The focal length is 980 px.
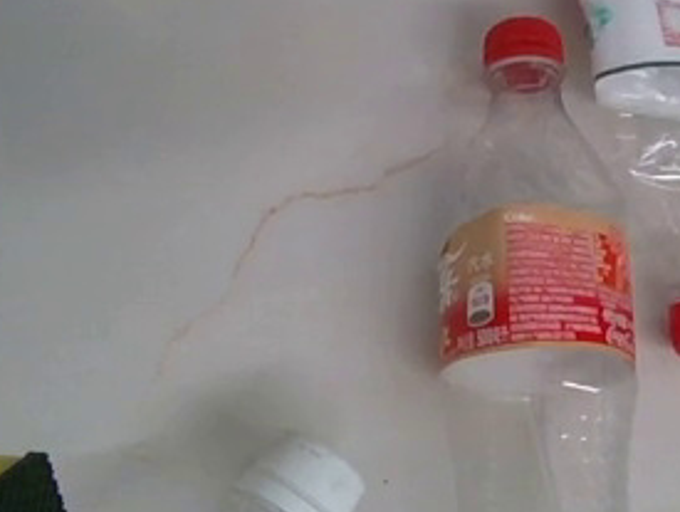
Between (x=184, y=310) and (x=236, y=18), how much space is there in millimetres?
109

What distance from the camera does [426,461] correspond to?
32.6 centimetres

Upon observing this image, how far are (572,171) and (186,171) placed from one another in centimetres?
12.9

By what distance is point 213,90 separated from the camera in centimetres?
34.8

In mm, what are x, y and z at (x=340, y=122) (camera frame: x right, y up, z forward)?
(0, 48, 354)

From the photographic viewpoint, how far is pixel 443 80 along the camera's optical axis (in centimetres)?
36.9

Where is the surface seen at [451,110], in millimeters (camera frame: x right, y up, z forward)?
(42, 55, 366)

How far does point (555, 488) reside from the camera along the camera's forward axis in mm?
297

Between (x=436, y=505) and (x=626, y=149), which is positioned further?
(x=626, y=149)

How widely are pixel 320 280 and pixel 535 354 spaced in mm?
85

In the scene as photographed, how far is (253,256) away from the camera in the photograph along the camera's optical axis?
0.334 m

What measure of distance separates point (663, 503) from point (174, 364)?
0.567ft

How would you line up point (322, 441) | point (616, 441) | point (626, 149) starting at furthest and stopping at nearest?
point (626, 149), point (322, 441), point (616, 441)

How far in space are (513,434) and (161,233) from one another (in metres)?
0.131

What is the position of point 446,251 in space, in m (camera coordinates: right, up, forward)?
(0.035, 0.002, 0.322)

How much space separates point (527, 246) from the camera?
0.292 meters

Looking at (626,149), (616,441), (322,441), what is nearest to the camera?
(616,441)

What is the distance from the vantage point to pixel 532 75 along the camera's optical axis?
1.114 feet

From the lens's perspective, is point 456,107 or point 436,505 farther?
point 456,107

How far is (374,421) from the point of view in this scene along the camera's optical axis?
0.326m

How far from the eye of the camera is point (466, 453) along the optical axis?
12.84 inches

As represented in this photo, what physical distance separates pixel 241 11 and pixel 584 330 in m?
0.172
